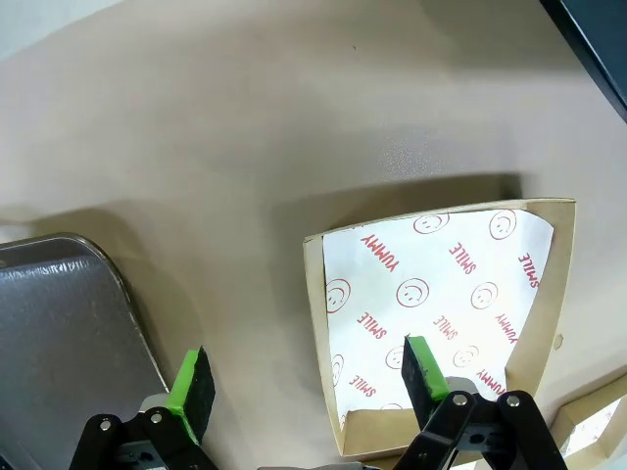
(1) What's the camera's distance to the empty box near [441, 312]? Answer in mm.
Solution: 188 millimetres.
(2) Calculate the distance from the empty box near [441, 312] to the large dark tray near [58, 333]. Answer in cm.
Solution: 23.8 centimetres.
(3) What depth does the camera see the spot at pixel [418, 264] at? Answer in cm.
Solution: 17.7 centimetres.
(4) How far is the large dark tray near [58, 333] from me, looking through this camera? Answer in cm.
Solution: 18.3 centimetres.
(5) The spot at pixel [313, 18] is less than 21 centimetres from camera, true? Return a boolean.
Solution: True
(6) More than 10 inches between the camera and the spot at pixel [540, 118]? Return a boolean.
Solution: False
